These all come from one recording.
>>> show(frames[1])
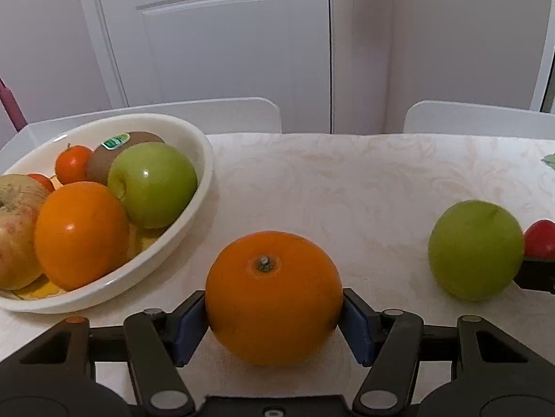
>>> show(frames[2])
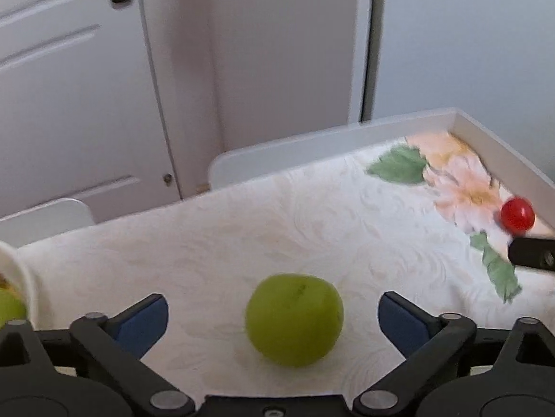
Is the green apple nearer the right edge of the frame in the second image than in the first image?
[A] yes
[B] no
B
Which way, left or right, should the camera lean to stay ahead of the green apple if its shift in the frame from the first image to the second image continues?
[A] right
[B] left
B
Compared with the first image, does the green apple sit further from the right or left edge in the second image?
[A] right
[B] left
A
